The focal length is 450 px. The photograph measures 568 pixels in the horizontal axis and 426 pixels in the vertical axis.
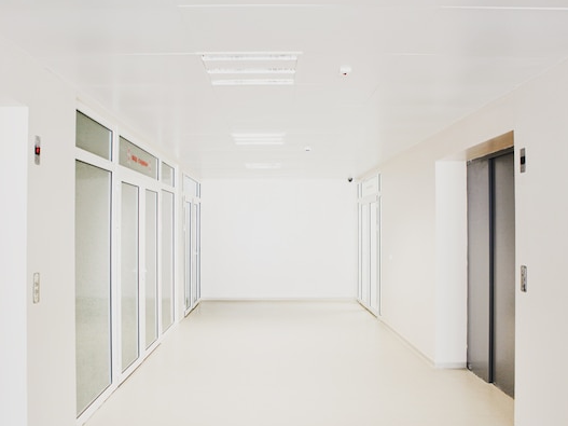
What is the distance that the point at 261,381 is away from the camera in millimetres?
5233

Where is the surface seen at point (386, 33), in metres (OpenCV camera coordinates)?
(0.61, -1.07, 2.72)

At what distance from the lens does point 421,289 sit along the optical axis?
6.31m

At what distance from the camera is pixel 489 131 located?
14.5 ft

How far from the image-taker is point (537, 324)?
3557 mm

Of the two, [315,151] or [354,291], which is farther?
[354,291]

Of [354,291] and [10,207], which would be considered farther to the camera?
[354,291]

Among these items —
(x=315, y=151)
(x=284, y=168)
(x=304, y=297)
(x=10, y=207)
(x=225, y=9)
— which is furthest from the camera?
(x=304, y=297)

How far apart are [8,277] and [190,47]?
190 cm

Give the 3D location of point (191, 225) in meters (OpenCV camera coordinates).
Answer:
(-2.08, 0.29, 9.96)

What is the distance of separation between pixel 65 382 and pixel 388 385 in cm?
341

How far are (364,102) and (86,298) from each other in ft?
10.6

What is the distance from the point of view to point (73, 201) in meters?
3.59

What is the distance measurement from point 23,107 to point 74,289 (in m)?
1.59

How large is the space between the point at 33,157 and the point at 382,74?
2588 millimetres

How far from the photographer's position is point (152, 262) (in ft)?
21.6

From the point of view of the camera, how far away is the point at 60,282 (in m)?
3.35

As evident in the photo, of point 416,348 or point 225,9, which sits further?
point 416,348

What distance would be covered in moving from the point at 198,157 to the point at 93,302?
398 centimetres

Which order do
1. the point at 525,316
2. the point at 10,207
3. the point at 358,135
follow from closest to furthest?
the point at 10,207 < the point at 525,316 < the point at 358,135

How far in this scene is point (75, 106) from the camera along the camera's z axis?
373 centimetres

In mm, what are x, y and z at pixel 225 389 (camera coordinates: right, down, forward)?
(-646, 1954, 4930)

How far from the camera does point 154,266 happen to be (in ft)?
22.0
